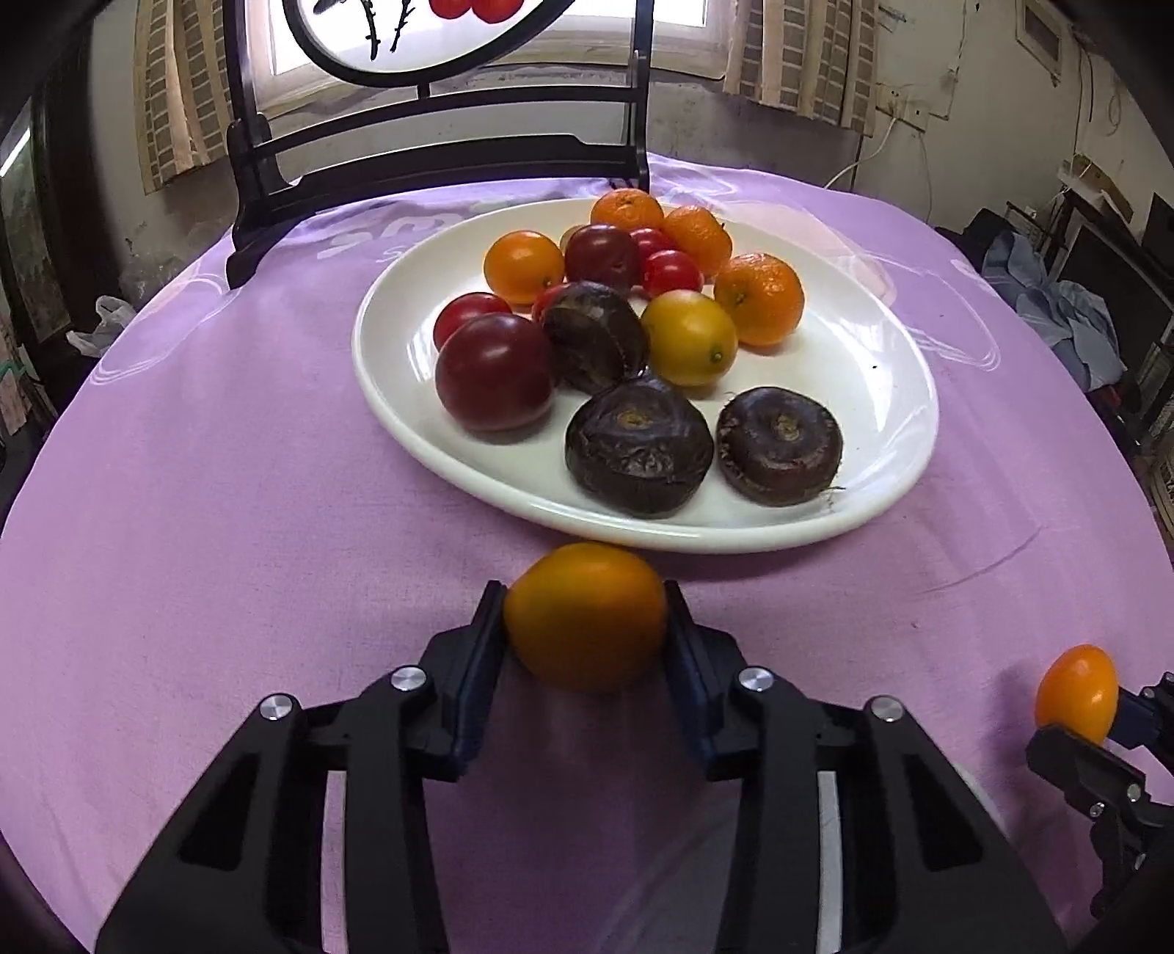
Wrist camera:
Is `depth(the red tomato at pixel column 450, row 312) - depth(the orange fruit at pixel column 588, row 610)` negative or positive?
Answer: positive
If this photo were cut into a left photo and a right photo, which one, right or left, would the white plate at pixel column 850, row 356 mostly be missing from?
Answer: left
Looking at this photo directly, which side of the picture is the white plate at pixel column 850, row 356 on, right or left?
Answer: right
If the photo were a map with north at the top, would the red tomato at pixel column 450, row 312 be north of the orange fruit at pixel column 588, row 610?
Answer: yes
